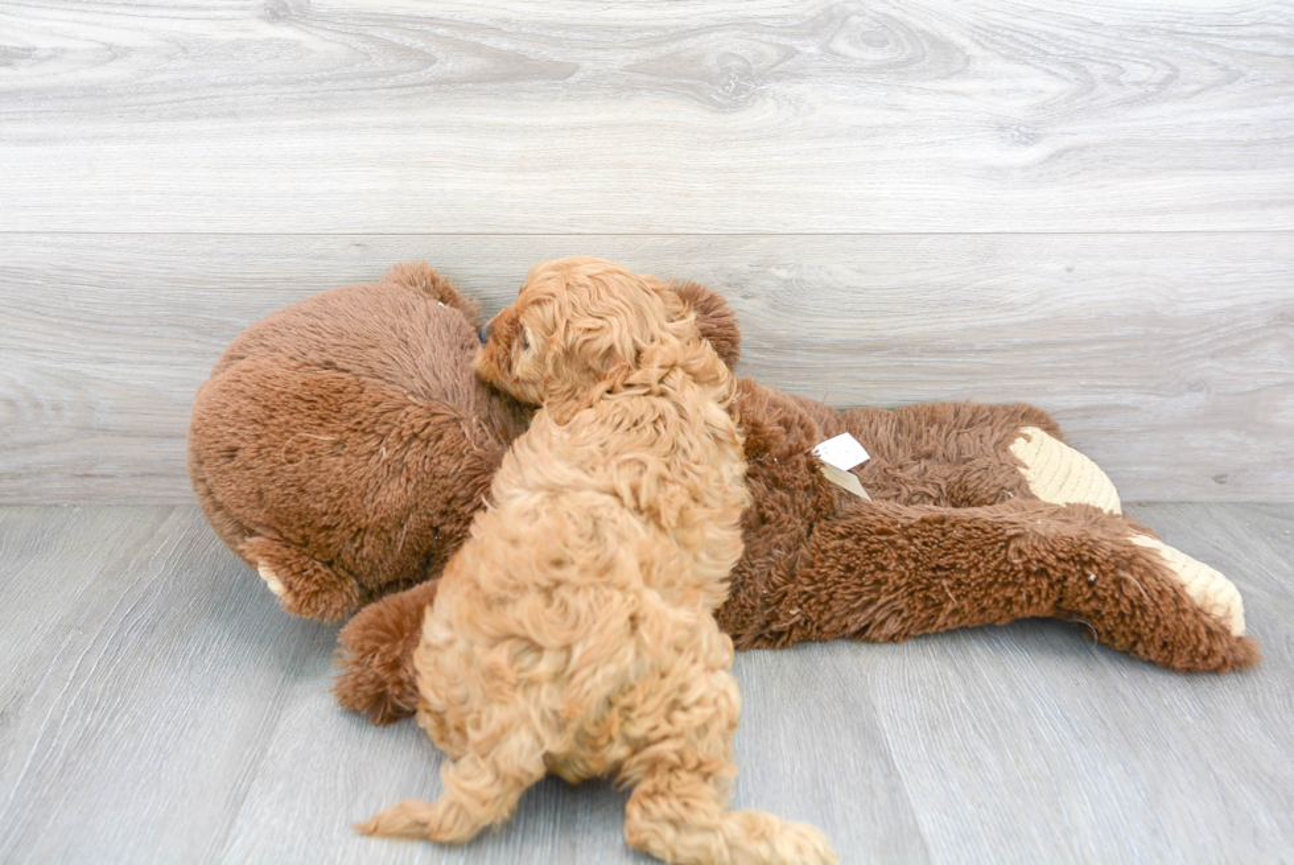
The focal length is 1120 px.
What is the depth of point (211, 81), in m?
0.700
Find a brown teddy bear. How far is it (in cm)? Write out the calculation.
Location: (823, 556)
Edges: (189, 437), (1227, 580)
Size in pixels = √((1227 - 189)² + (580 - 437)²) = 1048 px
Physical size ≈ 60.0 cm
Distance = focal length · physical size / size in pixels = 1120 · 60.0 / 1048 = 64.1 cm
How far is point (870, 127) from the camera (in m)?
0.717
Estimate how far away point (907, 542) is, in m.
0.653
